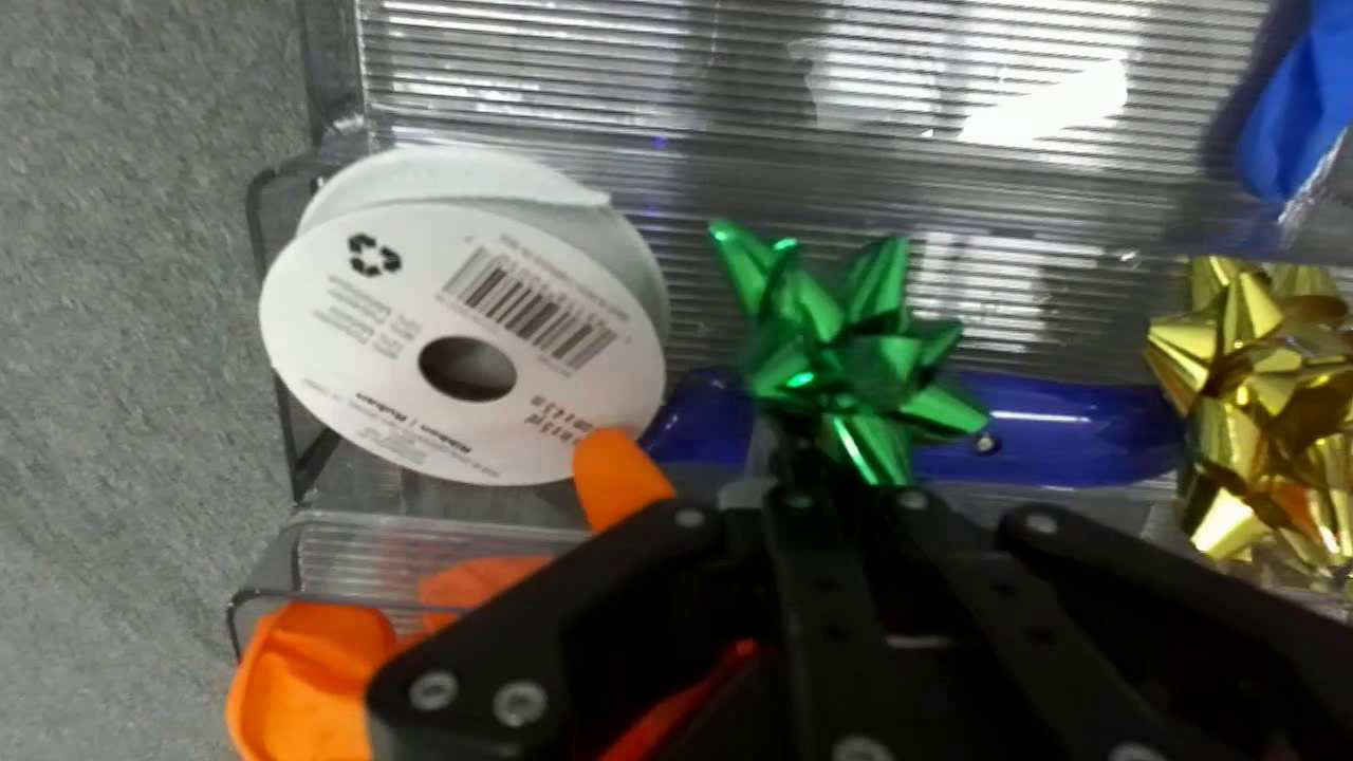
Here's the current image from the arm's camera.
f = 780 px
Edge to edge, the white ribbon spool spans 0.074 m.
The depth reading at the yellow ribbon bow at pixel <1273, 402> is 0.155 m.
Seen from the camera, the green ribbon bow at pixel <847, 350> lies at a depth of 0.138 m.
